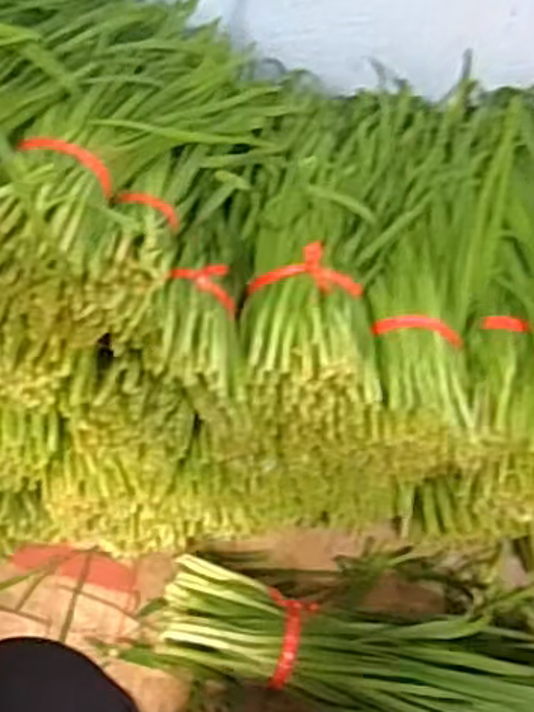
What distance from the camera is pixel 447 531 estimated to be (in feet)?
2.755

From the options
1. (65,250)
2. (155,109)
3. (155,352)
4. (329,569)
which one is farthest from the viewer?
(329,569)

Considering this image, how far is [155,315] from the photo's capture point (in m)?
0.644

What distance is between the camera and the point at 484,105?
0.930 m

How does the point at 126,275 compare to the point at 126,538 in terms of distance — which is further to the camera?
the point at 126,538

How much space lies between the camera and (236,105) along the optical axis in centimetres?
79.0

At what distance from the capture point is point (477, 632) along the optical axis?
0.786 metres

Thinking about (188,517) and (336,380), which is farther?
(188,517)

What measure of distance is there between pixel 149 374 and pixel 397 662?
326 mm

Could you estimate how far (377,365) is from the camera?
715 mm

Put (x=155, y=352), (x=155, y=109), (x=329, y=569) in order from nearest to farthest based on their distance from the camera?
(x=155, y=352) < (x=155, y=109) < (x=329, y=569)

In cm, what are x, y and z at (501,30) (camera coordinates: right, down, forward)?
(20.4, -28.3, 89.2)

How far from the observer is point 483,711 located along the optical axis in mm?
726

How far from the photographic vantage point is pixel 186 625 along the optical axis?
716 mm

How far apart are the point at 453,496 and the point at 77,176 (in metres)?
0.450

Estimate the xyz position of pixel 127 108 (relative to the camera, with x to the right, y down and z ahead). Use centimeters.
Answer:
(-10.8, -18.4, 70.1)

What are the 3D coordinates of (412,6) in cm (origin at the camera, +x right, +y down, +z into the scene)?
(12.3, -30.2, 87.7)

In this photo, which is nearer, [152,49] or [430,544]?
[152,49]

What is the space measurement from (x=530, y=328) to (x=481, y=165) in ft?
0.580

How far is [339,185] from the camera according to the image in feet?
2.660

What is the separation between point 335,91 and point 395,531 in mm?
440

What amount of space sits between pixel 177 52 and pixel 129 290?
0.801 feet

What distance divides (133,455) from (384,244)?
0.278m
